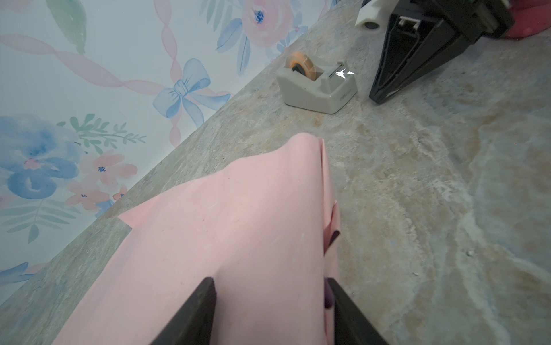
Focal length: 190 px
From where the picture was taken, the paper-covered form is about 4.6 inches away.
The real-world distance between the paper-covered form located at (223, 224) and the grey tape dispenser located at (318, 84) is approximately 8.6 inches.
The estimated depth of the grey tape dispenser from the camera is 10.1 inches.
The span of the grey tape dispenser along its longest direction is 4.8 inches.
